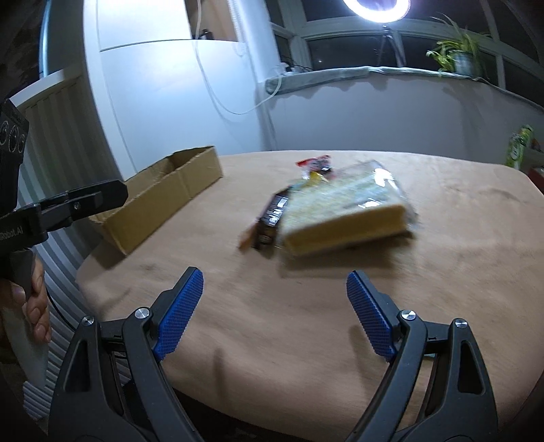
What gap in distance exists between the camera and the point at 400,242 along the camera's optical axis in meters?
0.17

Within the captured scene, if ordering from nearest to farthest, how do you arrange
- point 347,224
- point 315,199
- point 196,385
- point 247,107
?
1. point 196,385
2. point 347,224
3. point 315,199
4. point 247,107

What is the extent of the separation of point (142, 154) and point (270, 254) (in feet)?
1.34

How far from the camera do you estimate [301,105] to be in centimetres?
75.3

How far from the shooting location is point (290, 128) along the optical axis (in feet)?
2.74

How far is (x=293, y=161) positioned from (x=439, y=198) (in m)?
0.27

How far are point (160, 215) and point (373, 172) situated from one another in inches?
11.55

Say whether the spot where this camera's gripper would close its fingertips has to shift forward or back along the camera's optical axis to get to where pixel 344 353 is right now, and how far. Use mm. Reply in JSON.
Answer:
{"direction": "back", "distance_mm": 22}

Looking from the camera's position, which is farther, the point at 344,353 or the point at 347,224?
the point at 347,224

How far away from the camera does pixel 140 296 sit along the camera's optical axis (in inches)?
7.00

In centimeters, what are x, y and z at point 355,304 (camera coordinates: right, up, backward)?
(4.4, -4.8, -9.9)

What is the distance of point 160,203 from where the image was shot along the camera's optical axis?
28.8 cm

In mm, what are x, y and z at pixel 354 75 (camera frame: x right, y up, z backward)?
(294, 505, -592)

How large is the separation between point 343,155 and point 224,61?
57.1cm

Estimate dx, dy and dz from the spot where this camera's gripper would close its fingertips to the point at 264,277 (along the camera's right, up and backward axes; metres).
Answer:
(-0.009, -0.017, -0.048)

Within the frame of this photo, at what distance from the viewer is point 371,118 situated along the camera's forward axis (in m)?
0.66

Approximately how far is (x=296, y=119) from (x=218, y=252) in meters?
0.74

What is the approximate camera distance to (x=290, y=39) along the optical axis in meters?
1.09

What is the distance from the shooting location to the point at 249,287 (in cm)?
17.0

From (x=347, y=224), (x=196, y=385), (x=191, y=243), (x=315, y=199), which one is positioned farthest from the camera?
(x=191, y=243)

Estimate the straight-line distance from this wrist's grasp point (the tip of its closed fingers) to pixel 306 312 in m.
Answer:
0.04

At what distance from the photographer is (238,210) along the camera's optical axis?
0.929 ft

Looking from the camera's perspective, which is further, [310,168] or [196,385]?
[310,168]

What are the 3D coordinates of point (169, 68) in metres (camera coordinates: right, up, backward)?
(-0.279, 0.394, -0.411)

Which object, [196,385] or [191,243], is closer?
[196,385]

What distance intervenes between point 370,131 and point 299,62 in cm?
95.3

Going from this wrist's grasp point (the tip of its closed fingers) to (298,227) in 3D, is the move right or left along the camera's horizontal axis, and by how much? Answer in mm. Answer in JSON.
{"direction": "right", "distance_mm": 19}
